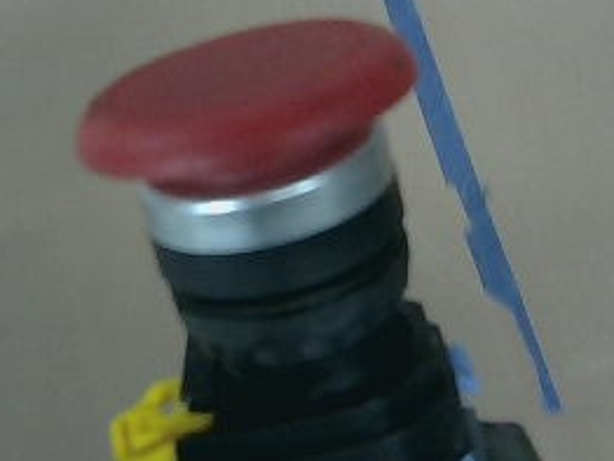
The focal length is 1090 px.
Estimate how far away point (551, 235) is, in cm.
34.9
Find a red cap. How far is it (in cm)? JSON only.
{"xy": [256, 108], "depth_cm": 11.1}
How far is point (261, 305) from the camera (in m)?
0.118
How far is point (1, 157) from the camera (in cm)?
38.9
